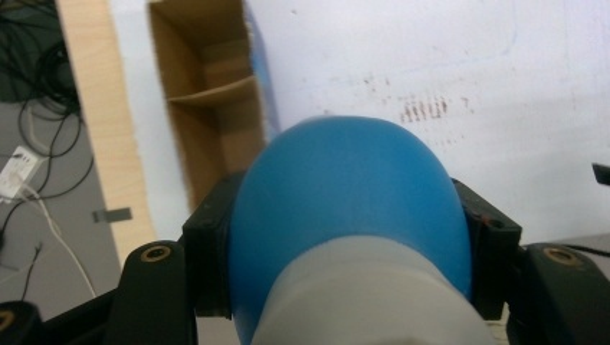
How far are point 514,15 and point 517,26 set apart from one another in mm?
17

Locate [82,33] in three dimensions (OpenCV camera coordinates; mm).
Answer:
(-351, -220, 488)

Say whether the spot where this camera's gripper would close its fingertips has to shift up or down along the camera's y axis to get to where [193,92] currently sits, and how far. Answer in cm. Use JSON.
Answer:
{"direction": "up", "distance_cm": 11.3}

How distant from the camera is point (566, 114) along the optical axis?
46.9 cm

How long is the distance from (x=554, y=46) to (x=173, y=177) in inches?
24.44

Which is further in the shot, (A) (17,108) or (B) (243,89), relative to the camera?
(A) (17,108)

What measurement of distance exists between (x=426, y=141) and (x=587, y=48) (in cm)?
27.1

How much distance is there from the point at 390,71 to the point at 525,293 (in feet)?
1.48

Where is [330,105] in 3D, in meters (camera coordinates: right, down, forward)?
(0.038, -0.104, 0.479)

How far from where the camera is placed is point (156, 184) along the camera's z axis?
0.51 m

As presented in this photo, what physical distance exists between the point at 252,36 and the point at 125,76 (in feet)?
0.92

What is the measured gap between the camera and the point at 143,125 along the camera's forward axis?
497 mm

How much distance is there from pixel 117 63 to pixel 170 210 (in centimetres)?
24.7

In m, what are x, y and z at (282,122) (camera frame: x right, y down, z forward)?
(-0.035, -0.078, 0.483)

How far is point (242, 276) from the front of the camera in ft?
0.24

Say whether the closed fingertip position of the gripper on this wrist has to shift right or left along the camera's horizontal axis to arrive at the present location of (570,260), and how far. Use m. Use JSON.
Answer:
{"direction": "right", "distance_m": 0.046}

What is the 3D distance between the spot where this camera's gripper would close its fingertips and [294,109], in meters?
0.38

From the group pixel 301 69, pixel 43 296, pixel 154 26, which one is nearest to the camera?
pixel 154 26

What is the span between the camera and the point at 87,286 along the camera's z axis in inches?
49.55

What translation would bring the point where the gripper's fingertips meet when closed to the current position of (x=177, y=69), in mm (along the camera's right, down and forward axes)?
(-158, -128, 249)

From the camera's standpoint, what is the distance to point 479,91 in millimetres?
473

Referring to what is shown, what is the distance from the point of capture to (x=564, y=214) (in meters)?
0.49

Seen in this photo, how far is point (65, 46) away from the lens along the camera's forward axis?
113.7 cm

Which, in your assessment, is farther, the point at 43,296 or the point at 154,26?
the point at 43,296

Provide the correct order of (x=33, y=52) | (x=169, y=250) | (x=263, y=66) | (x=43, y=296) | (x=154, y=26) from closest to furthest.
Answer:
(x=169, y=250), (x=154, y=26), (x=263, y=66), (x=33, y=52), (x=43, y=296)

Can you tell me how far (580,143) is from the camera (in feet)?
1.55
